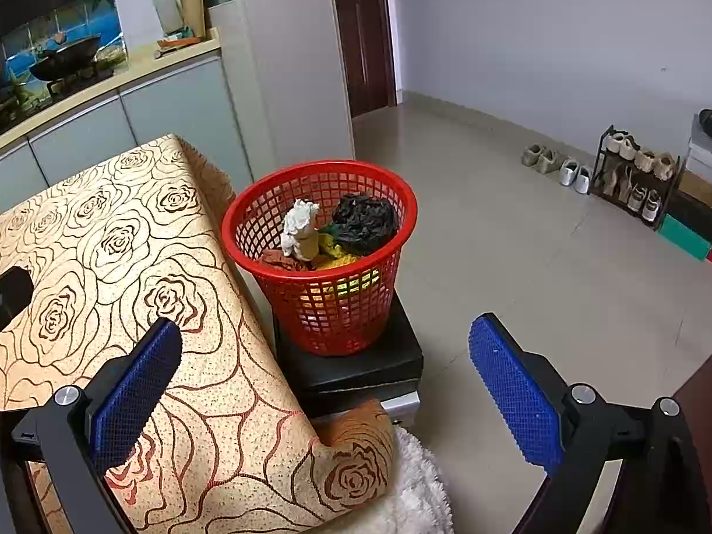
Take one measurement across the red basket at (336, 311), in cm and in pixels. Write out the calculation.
Real size ≈ 18.9 cm
Edges: (223, 223), (395, 274)
Apparent size = sqrt((395 - 223)^2 + (274 - 223)^2) = 179 px
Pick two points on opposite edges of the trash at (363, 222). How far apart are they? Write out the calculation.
Real size ≈ 6.7 cm
Edges: (346, 251), (378, 198)
Apparent size = sqrt((378 - 346)^2 + (251 - 198)^2) = 62 px
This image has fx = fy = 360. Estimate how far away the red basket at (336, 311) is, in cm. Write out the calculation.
Depth = focal length * real size / apparent size = 360 * 18.9 / 179 = 38.0 cm
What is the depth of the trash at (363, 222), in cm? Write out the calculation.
Depth = focal length * real size / apparent size = 360 * 6.7 / 62 = 38.9 cm
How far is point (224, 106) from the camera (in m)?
1.24
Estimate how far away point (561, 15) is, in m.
1.23
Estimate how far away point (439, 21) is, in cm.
188.0
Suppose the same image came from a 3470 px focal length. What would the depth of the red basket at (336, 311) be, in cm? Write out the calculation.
Depth = focal length * real size / apparent size = 3470 * 18.9 / 179 = 366.4 cm
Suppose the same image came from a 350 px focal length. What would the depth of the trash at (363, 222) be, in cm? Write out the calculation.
Depth = focal length * real size / apparent size = 350 * 6.7 / 62 = 37.8 cm
